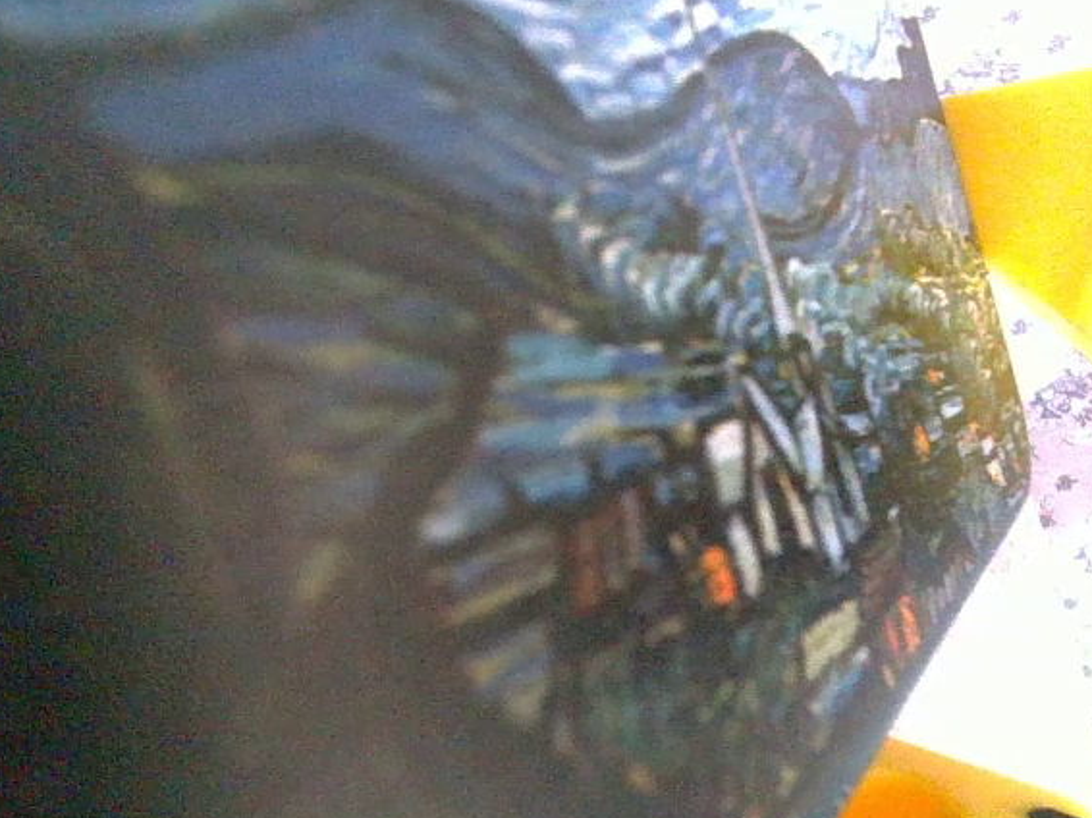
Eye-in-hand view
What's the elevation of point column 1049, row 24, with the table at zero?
6.3 centimetres

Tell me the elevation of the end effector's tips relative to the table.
3.0 centimetres

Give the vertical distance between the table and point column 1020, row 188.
8.2 centimetres

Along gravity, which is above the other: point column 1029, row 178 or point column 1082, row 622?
point column 1029, row 178

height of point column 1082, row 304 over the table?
8.6 centimetres

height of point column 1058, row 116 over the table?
8.8 centimetres

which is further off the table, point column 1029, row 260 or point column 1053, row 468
point column 1029, row 260

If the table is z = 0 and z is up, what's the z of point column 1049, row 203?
8.5 centimetres

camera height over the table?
9.5 centimetres

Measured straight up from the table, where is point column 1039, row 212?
8.3 centimetres

